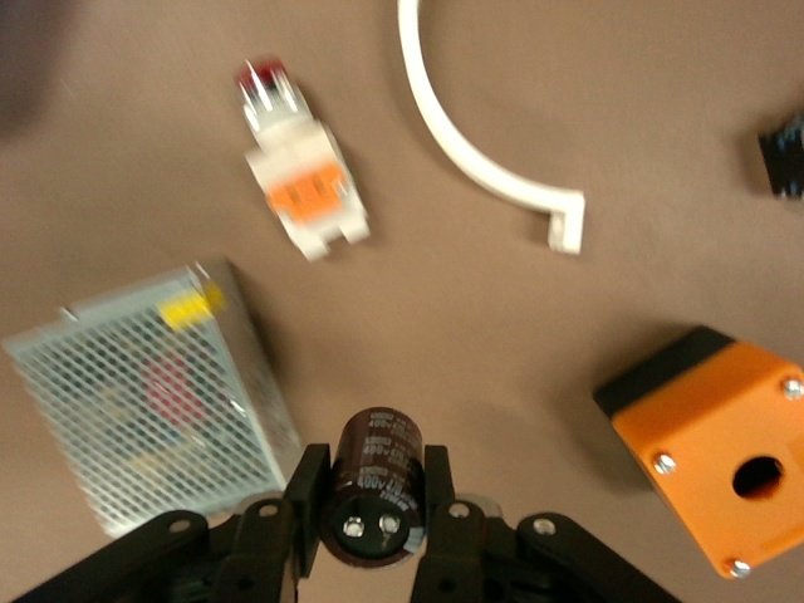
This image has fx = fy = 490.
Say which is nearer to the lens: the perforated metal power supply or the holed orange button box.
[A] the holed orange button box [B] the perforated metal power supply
A
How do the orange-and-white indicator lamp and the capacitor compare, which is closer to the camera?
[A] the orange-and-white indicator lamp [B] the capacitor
B
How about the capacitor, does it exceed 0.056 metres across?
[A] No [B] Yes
A
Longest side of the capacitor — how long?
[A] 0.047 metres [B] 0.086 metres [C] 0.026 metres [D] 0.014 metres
A
